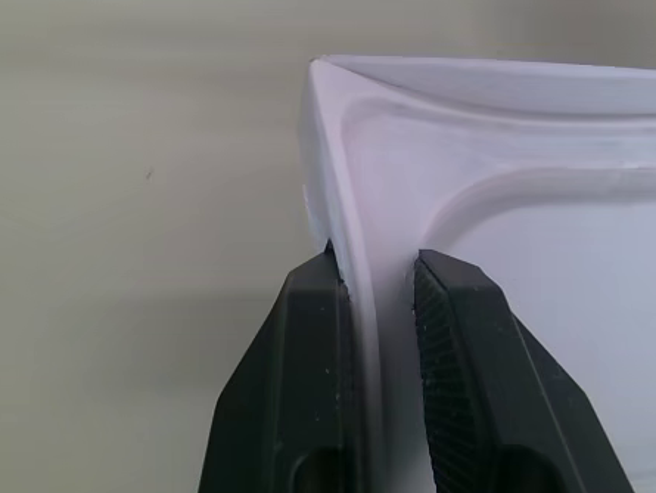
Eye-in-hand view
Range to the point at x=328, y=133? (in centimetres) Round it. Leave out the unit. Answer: 10
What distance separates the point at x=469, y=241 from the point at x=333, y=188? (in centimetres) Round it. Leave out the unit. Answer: 3
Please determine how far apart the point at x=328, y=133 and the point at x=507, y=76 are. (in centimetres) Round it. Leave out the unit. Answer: 4
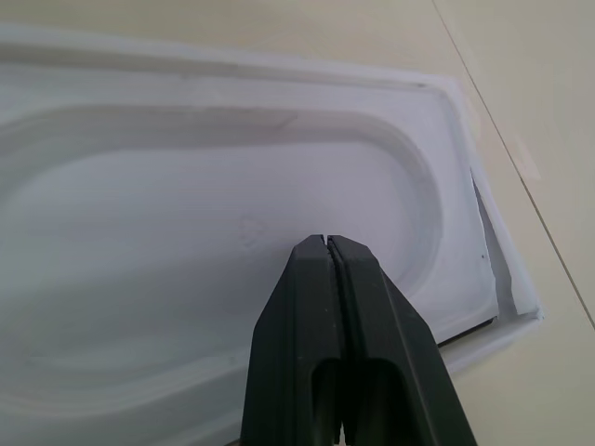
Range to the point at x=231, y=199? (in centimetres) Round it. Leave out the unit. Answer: 10
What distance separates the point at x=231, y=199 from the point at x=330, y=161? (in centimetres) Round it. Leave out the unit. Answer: 4
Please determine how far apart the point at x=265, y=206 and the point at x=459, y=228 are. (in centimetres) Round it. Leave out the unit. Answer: 8
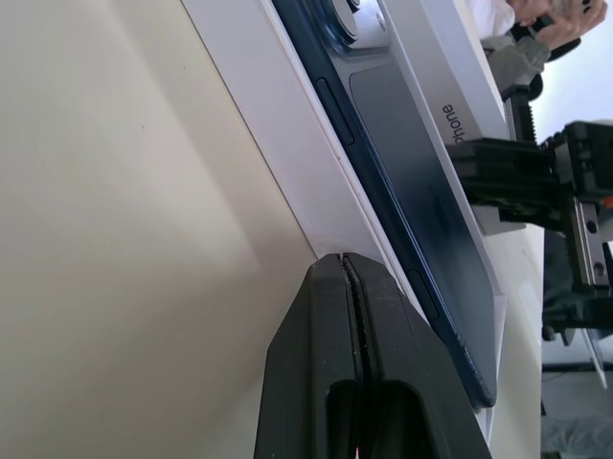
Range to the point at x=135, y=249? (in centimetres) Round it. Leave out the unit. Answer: 7
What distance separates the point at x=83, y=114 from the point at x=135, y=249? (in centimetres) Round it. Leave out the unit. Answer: 3
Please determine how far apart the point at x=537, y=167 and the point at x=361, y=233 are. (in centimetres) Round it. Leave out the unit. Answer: 15
